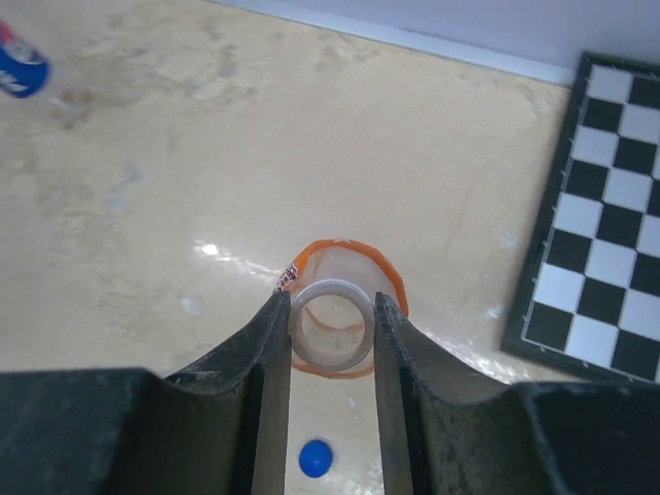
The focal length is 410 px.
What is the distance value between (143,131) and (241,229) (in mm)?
182

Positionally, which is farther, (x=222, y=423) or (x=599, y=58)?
(x=599, y=58)

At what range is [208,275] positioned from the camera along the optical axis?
42.5cm

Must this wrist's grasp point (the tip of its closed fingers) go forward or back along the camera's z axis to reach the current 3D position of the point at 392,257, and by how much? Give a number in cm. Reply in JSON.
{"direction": "forward", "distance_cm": 25.3}

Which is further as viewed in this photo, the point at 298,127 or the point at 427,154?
the point at 298,127

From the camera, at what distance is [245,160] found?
451mm

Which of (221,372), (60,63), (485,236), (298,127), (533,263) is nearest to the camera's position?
(221,372)

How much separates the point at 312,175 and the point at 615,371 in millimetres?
331

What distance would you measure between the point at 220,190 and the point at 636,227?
1.342 ft

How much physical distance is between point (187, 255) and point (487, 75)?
37.7 centimetres

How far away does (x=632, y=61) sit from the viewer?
1.307 ft

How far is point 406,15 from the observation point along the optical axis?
1.494 ft

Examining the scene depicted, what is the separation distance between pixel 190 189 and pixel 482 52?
35.9 centimetres

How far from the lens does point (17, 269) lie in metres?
0.459

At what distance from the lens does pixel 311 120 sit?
0.452m

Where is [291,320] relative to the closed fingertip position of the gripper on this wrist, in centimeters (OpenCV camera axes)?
(-1.4, 0.4, -1.4)

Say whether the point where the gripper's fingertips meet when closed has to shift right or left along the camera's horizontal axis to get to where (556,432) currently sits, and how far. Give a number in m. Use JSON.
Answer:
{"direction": "right", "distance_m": 0.019}

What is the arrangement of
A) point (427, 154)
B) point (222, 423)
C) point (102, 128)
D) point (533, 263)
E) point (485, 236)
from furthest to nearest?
1. point (102, 128)
2. point (427, 154)
3. point (485, 236)
4. point (533, 263)
5. point (222, 423)

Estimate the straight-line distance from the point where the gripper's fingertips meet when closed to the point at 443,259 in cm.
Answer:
26.8

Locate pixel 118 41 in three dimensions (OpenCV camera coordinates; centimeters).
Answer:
(-28.5, -27.4, 51.8)

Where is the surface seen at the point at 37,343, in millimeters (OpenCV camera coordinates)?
(-325, 98, 434)

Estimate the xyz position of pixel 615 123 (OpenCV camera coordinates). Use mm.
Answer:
(266, -125, 385)

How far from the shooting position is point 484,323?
0.376 metres

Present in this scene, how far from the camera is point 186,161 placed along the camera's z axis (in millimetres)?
461

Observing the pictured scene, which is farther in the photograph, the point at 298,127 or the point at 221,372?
the point at 298,127

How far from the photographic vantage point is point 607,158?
0.377 m

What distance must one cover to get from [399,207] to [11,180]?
1.537 feet
